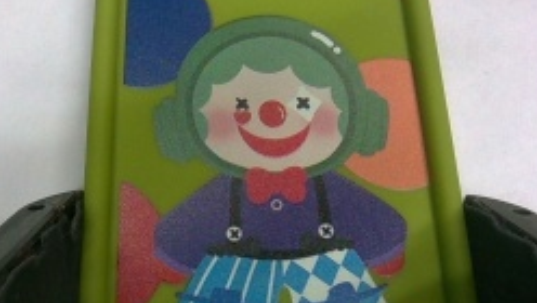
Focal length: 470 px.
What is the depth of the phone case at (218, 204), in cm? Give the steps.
Real span ~ 6.9 cm
Edges: (85, 204), (460, 204)
Apparent span = 460 - 85 = 375 px
Depth = focal length * real span / apparent span = 470 * 6.9 / 375 = 8.6 cm
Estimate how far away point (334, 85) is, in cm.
9.3
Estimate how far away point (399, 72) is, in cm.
9.4
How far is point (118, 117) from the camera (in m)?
0.09
